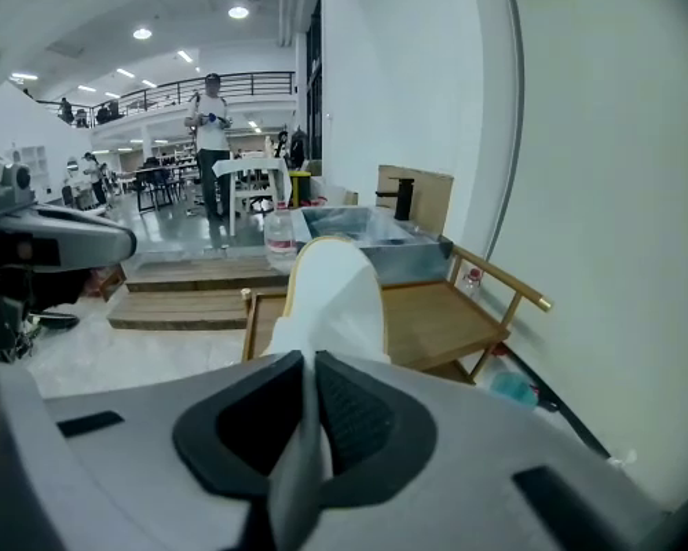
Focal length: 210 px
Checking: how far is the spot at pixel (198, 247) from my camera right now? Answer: Roughly 65.3 inches
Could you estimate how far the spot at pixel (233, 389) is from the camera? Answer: Roughly 2.6 inches
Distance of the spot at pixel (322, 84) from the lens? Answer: Roughly 84.2 inches
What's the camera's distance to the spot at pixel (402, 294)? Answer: Roughly 26.4 inches
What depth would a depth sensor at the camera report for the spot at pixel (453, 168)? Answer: Roughly 25.7 inches
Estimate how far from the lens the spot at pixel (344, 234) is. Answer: Roughly 41.4 inches
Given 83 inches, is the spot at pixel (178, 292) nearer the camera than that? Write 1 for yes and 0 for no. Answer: 1
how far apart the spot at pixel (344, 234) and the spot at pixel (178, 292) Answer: Roughly 55.6 inches
